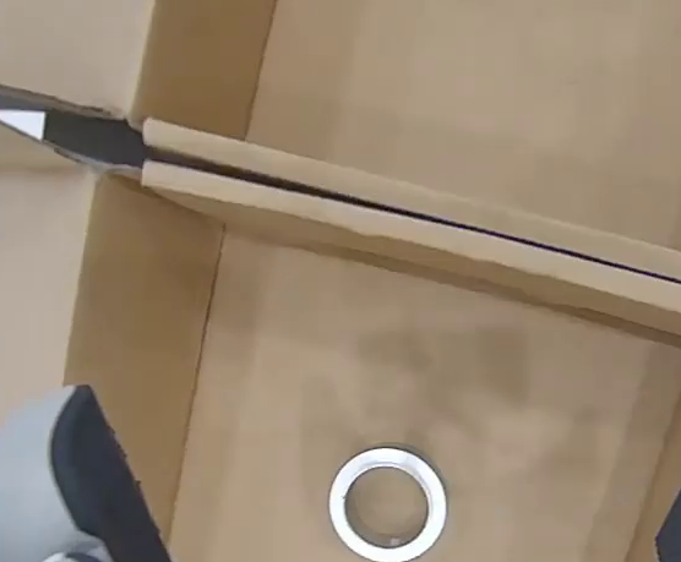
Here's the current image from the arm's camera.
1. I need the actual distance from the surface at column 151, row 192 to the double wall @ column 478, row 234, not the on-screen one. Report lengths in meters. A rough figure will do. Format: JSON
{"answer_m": 0.12}
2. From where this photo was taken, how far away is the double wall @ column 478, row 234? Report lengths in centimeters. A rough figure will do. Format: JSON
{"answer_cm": 18}
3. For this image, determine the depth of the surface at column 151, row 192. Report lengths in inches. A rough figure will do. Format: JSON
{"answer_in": 9}
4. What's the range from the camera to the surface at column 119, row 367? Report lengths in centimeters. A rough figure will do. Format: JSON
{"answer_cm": 23}
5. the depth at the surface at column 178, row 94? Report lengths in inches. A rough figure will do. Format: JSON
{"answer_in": 9}
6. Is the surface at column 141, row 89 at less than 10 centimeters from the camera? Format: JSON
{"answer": false}
